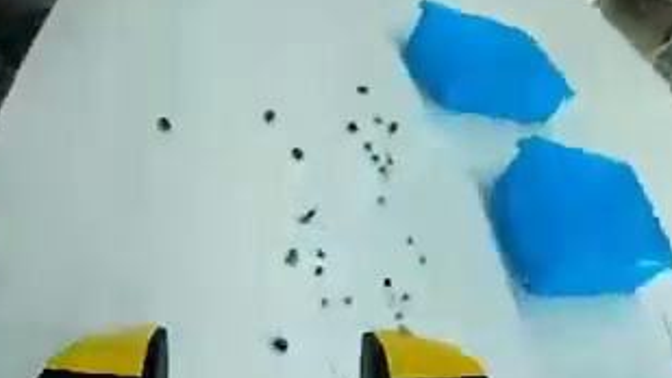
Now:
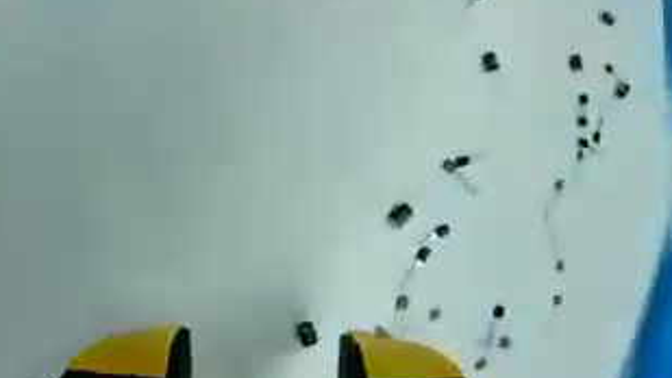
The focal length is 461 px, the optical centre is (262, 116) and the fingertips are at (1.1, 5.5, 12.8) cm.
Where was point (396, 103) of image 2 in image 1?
[253, 199]
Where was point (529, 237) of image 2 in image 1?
[379, 234]
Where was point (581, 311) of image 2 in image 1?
[447, 257]
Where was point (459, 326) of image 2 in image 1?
[368, 301]
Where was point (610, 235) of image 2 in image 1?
[435, 209]
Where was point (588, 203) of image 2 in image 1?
[407, 198]
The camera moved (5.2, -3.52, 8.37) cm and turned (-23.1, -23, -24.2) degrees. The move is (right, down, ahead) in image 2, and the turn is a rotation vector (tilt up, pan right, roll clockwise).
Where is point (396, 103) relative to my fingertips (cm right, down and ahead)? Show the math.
Same point in image 1: (253, 199)
Lens distortion: small
Corrected for the turn = (253, 199) rotated by (23.1, 23, 24.2) degrees = (449, 43)
Disparity in y = 43 - 103 = -60 px
Pixels from centre = 43 - 116 = -73 px
Depth = (focal length * move down - pixels from centre * move ahead) / disparity = (461 * (-3.52) - (-73) * 8.37) / (-60) = (-1622.72 - (-611.01)) / (-60) = -1011.71 / (-60) = 16.9 cm
Right of the camera ~ 5.1 cm
Down from the camera ~ -0.5 cm
From the fingertips = (right, down, depth) - fingertips = (5.1, -0.5, 16.9) - (1.1, 5.5, 12.8) = (4.0, -6.0, 4.1) cm
Between the fingers? no
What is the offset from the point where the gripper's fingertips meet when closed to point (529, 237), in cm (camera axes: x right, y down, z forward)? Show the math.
Same point in image 1: (379, 234)
Lens distortion: too large to triangulate
Depth by eye ~ 16.8 cm
Right of the camera ~ 11.4 cm
Down from the camera ~ 5.2 cm
From the fingertips = (right, down, depth) - fingertips = (11.4, 5.2, 16.8) - (1.1, 5.5, 12.8) = (10.3, -0.3, 4.0) cm
Between the fingers? no
